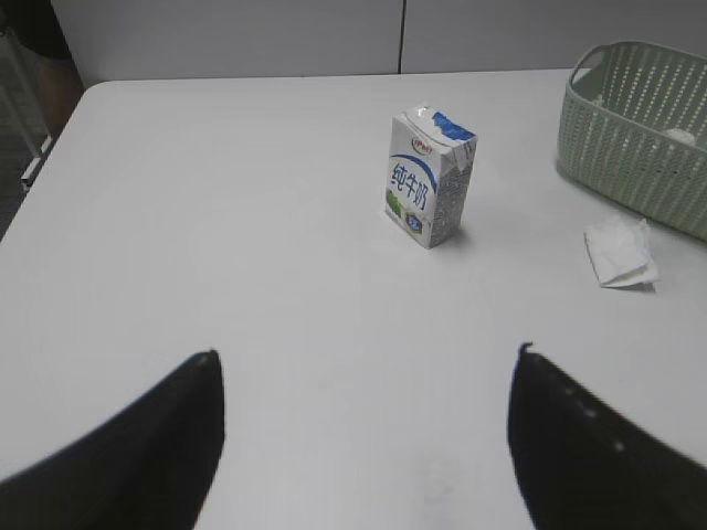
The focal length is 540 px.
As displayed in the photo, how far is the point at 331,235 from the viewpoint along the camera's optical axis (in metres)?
0.49

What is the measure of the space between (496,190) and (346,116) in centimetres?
20.1

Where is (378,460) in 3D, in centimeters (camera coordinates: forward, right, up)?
(35.2, 1.4, -13.7)

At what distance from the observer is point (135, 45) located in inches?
25.78

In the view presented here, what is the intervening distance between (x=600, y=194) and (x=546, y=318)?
0.574 feet

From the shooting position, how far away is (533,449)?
105 millimetres

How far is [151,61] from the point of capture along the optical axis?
670 mm

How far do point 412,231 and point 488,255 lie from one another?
0.07 metres

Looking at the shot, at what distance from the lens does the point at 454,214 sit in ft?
1.55

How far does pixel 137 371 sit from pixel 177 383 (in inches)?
12.91

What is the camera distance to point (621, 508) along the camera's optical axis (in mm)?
73

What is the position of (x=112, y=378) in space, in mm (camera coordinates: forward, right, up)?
(392, -176, -93)

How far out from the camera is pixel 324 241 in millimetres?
491

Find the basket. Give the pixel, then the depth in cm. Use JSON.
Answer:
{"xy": [642, 131], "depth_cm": 45.4}

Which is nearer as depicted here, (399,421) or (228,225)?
(399,421)

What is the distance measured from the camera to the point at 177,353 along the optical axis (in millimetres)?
406

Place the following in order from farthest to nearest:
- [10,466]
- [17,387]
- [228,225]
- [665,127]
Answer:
1. [665,127]
2. [228,225]
3. [17,387]
4. [10,466]

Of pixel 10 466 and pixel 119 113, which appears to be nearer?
pixel 10 466
